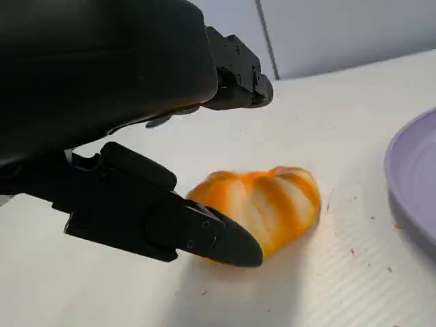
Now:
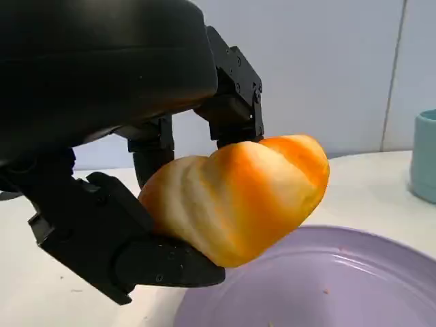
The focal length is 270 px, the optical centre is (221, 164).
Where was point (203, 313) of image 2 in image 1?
[405, 187]
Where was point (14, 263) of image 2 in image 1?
[193, 169]
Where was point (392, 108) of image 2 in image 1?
out of view
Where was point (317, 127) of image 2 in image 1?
out of view
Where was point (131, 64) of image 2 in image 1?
on the gripper
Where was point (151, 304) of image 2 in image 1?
[337, 187]
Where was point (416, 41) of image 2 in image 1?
out of view
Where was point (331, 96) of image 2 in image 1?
out of view
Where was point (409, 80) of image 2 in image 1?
out of view
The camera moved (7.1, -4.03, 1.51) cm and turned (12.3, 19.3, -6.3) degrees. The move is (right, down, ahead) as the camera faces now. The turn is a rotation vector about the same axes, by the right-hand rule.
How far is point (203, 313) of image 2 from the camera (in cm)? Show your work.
Match in image 1: (405, 187)
Lens distortion: small
Corrected for the turn = (405, 187) rotated by (-12.3, -19.3, 6.3) degrees = (292, 253)
Parallax in x = 292 - 203 = 89 px
Pixels from centre = 292 - 221 = 71 px
Depth = (focal length · move right - pixels from centre · move ahead) / parallax = (270 · 7.1 - 71 · 1.51) / 89 = (1917 - 107.21) / 89 = 1809.79 / 89 = 20.3 cm
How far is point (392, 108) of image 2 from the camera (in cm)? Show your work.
Match in image 1: out of view, so can't triangulate
Depth ≈ 40.6 cm
